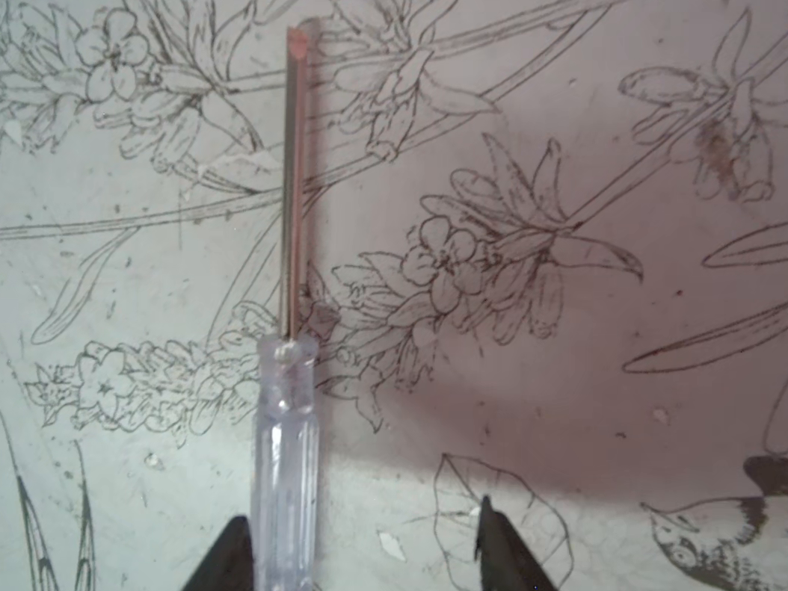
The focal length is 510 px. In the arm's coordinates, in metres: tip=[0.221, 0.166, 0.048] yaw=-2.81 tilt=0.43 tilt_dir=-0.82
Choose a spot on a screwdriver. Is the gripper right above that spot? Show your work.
Screwdriver: at (285, 426)
Spot straight below the gripper: (387, 446)
Offset right in the picture ≈ -0.025 m
Offset up in the picture ≈ 0.008 m
Picture right, in the arm's axes = (cos(yaw), sin(yaw)) = (cos(-2.81), sin(-2.81)) = (-0.946, -0.326)
Picture up, in the arm's axes = (-sin(yaw), cos(yaw)) = (0.326, -0.946)
Move = offset right × picture right + offset up × picture up = -0.025 × (-0.946, -0.326) + 0.008 × (0.326, -0.946) = (0.026, 0.001) m
Target = tip + move = (0.221, 0.166) + (0.026, 0.001) = (0.247, 0.167) m
Distance to move = √(0.026² + 0.001²) = 0.026 m
Lined up (within 0.02 m)? 0.026 ≥ 0.02, so no
